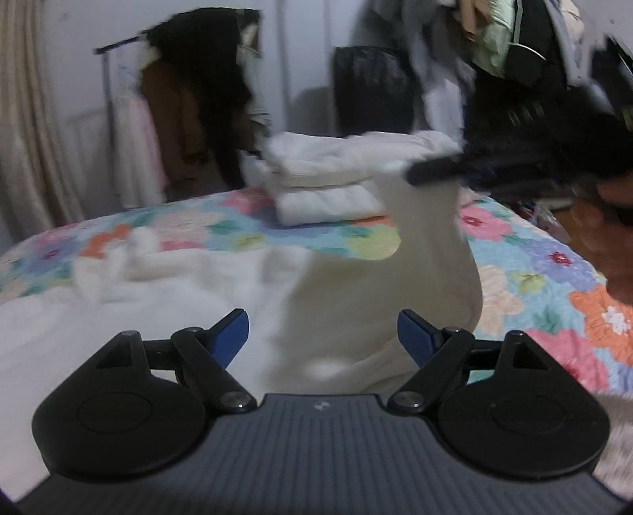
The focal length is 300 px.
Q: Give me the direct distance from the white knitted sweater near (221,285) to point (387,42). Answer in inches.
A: Close to 47.3 in.
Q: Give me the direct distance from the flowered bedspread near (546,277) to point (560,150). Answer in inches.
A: Close to 12.7 in.
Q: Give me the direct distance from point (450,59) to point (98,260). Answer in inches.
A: Close to 49.7 in.
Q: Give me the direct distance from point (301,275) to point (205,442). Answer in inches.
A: Close to 12.4 in.
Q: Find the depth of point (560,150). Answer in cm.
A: It's 12.7 cm away.
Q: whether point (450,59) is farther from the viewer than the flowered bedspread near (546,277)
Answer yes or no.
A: yes
